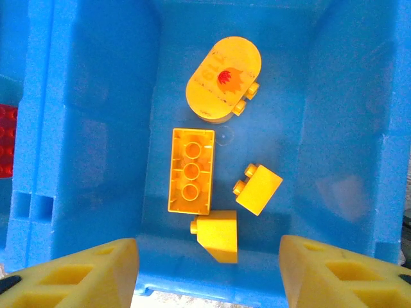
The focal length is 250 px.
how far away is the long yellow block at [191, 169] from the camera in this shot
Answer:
About 7.5 in.
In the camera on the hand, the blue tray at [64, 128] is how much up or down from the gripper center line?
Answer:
Nudge it 1.4 in up.
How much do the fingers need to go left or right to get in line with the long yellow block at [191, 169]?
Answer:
I'd say 0.5 in left.
